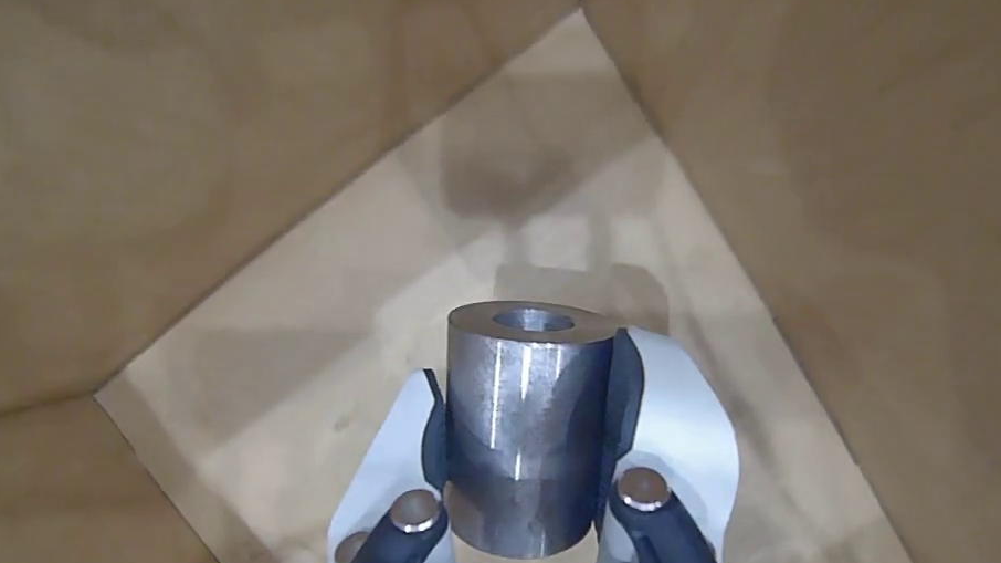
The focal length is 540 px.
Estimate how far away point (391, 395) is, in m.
0.188
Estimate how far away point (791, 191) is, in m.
0.114
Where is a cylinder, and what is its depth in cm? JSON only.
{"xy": [529, 372], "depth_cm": 10.6}
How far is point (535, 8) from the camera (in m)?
0.149
